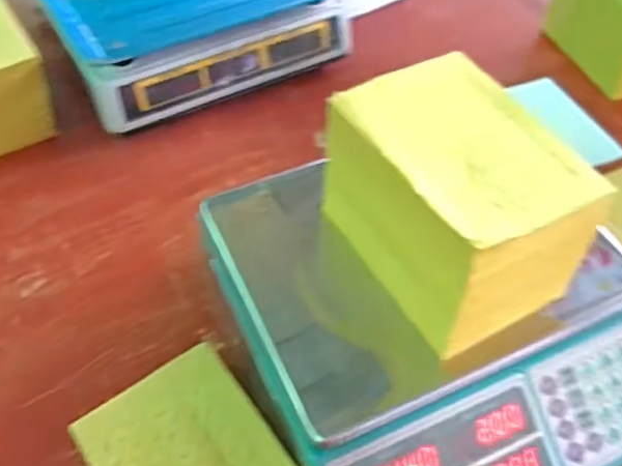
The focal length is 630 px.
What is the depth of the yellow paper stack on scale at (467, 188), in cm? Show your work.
Endpoints: (368, 80), (551, 303)
True size ≈ 20.9 cm
Size in the image = √((551 − 368)² + (303 − 80)²) = 288 px
Distance from the camera = focal length × true size / size in the image = 630 × 20.9 / 288 = 45.7 cm
